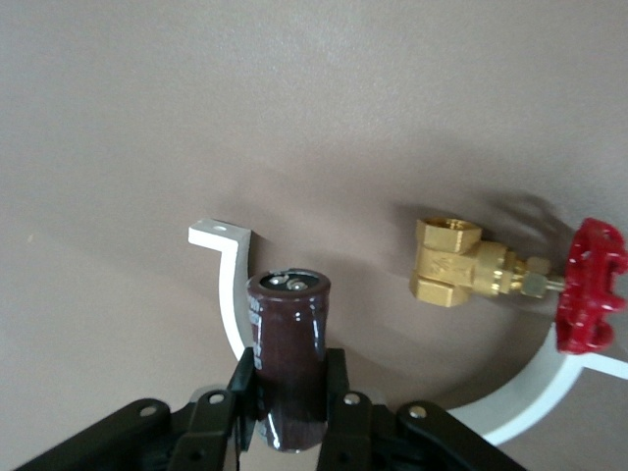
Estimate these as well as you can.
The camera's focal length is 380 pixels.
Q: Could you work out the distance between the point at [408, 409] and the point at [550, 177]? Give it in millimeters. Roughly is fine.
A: 115 mm
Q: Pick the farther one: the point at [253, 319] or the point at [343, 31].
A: the point at [343, 31]
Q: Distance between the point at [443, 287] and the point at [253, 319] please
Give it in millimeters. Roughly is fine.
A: 79 mm
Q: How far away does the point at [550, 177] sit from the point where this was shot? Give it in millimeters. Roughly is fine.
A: 159 mm
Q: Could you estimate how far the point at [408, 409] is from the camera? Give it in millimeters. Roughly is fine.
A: 111 mm
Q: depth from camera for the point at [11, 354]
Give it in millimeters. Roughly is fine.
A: 265 mm
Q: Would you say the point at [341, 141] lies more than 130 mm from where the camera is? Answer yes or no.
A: yes
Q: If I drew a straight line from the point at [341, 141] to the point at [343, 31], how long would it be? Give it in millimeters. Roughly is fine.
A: 47 mm
